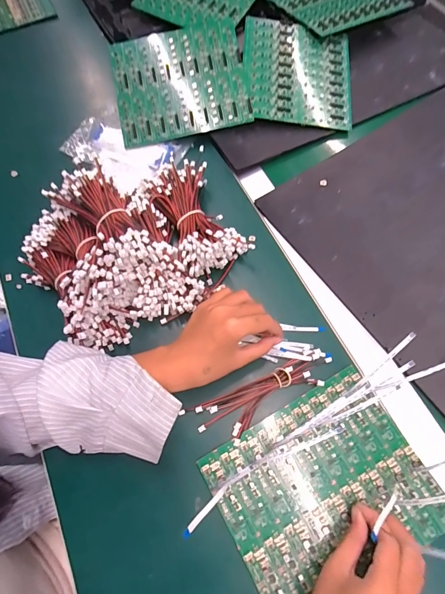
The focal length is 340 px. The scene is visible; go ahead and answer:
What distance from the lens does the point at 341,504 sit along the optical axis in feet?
1.068

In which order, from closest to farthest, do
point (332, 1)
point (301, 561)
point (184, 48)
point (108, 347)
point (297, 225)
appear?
point (301, 561)
point (108, 347)
point (297, 225)
point (184, 48)
point (332, 1)

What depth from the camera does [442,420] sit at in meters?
0.355

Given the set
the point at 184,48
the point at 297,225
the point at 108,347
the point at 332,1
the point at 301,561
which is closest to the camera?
the point at 301,561

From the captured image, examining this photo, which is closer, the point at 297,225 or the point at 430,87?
the point at 297,225

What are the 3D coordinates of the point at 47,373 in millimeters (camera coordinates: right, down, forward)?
(-171, 75, 329)

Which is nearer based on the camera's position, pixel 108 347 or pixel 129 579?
pixel 129 579

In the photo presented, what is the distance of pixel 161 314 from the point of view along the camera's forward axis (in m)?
0.405

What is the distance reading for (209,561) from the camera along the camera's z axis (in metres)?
0.315

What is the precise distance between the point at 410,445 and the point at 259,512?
166mm

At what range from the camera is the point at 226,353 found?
0.326 m

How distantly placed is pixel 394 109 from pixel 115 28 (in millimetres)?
489

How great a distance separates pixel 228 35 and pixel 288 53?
98 mm

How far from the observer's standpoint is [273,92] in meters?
0.518

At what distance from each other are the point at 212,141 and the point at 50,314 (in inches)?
13.15

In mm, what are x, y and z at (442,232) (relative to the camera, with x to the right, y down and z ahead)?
(286, -84, 437)

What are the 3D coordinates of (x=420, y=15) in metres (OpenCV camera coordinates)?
(0.334, -0.476, 0.569)

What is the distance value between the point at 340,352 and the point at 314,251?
0.134 metres

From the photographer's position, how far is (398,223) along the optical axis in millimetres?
441

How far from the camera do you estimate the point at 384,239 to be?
43.5cm

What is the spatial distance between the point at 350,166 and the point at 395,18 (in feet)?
0.989

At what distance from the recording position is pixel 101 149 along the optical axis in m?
0.511

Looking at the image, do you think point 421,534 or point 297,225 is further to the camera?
point 297,225
